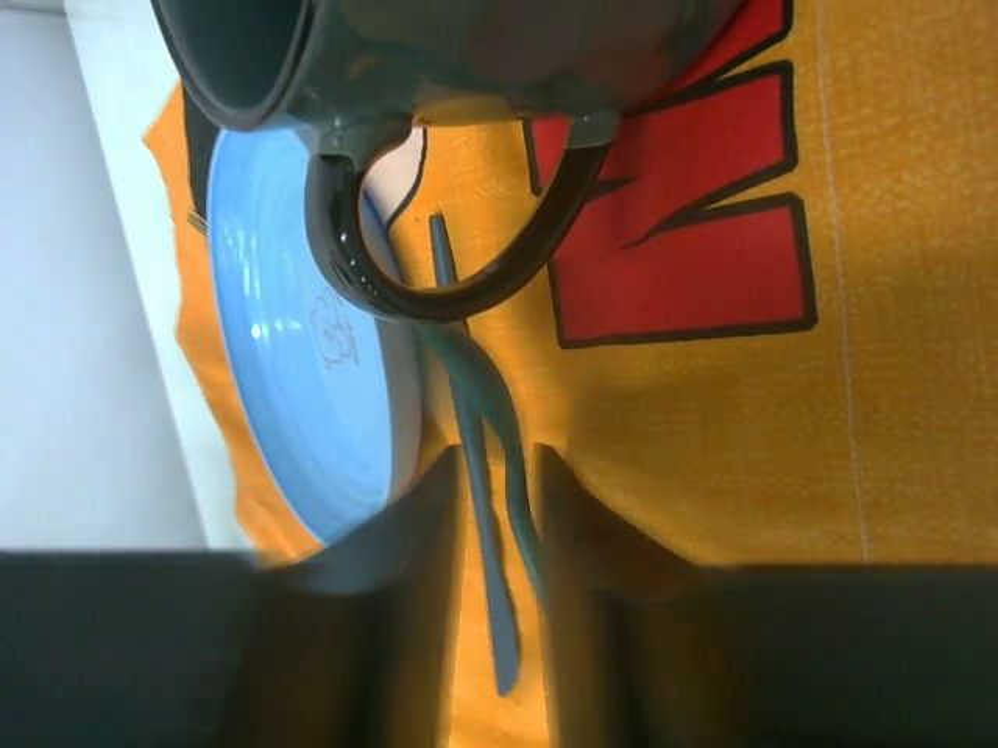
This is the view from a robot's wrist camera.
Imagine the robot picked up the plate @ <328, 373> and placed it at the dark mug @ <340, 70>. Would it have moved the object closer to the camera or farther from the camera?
Closer.

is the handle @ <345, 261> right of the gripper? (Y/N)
N.

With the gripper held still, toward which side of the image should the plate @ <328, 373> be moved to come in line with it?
Right.

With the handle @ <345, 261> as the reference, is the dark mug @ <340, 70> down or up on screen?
Up.

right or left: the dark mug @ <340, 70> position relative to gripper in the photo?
Left.

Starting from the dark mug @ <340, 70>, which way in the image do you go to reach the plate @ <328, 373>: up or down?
Down.

